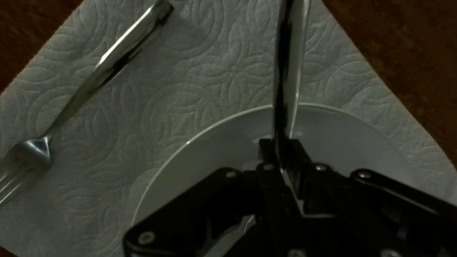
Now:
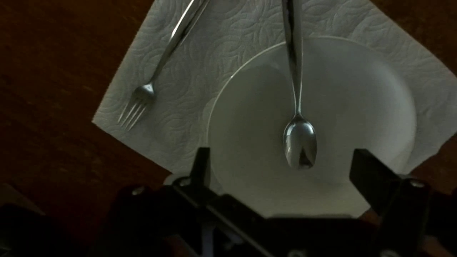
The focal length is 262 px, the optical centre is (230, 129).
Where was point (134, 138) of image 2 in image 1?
[1, 224]
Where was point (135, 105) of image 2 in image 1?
[10, 169]
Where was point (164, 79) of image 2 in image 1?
[72, 134]
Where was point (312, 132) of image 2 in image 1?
hidden
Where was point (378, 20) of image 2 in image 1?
[379, 92]
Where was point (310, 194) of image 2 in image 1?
out of view
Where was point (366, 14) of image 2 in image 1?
[366, 83]
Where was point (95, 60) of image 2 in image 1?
out of view
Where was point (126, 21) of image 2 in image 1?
[16, 35]
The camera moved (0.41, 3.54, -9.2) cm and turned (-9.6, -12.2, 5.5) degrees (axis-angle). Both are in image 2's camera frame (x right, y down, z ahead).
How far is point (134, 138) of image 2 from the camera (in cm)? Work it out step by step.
Match in image 1: (1, 224)
Lens distortion: small
Corrected for the turn = (1, 224) rotated by (9.6, 12.2, -5.5) degrees = (98, 183)
Parallax in y = 183 - 138 = 45 px
Pixels from centre = 183 - 129 = 54 px
Depth = (focal length * move down - pixels from centre * move ahead) / parallax = (262 * 3.54 - 54 * (-9.2)) / 45 = (927.48 - (-496.8)) / 45 = 1424.28 / 45 = 31.7 cm
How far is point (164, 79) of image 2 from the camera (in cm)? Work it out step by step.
Match in image 1: (72, 134)
Lens distortion: small
Corrected for the turn = (72, 134) rotated by (9.6, 12.2, -5.5) degrees = (139, 103)
Parallax in x = 139 - 164 = -25 px
Pixels from centre = 139 - 230 = -91 px
Depth = (focal length * move right - pixels from centre * move ahead) / parallax = (262 * 0.41 - (-91) * (-9.2)) / (-25) = (107.42 - 837.2) / (-25) = -729.78 / (-25) = 29.2 cm
